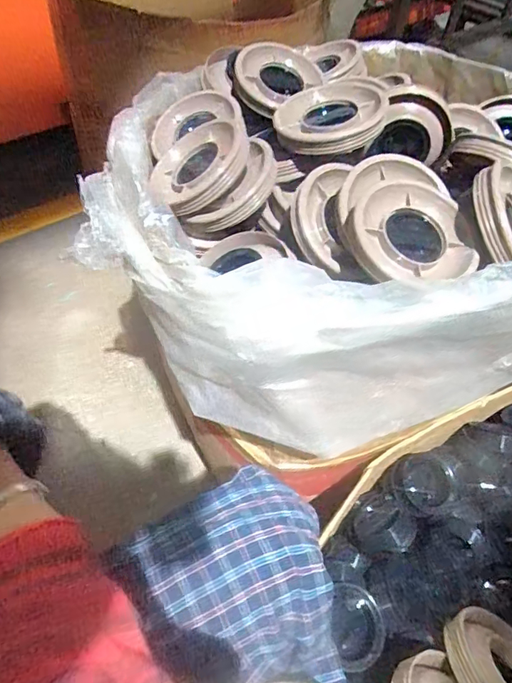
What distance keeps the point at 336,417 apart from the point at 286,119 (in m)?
0.362

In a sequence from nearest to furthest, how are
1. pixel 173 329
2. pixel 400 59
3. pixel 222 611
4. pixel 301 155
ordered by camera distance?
pixel 222 611
pixel 173 329
pixel 301 155
pixel 400 59

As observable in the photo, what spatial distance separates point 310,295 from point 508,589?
429mm

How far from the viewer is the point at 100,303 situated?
1.175m

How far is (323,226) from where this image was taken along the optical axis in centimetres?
52.3

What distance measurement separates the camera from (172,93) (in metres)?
0.679

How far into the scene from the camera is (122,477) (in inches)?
37.02

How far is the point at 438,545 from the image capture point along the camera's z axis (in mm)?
527

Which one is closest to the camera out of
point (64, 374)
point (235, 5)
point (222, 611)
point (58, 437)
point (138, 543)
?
point (222, 611)

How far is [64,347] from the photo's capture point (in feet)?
3.686

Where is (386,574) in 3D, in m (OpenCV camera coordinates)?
(0.140, 0.249, 0.506)

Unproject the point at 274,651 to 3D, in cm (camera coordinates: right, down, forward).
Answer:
(1.5, 25.3, 39.0)

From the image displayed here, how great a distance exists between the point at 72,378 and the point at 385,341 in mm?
847

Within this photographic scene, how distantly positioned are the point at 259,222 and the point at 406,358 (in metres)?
0.246

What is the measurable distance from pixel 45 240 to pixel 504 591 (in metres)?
1.375

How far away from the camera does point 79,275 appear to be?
122.9cm

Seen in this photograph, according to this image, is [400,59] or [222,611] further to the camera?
[400,59]

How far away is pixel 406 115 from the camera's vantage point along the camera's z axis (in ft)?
1.825

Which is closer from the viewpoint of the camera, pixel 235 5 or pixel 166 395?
pixel 166 395

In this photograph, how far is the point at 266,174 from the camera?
515 mm

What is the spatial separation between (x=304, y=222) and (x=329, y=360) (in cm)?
18.1

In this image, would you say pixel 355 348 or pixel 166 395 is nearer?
pixel 355 348

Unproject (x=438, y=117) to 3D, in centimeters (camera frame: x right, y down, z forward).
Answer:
(22.7, -27.9, 58.0)
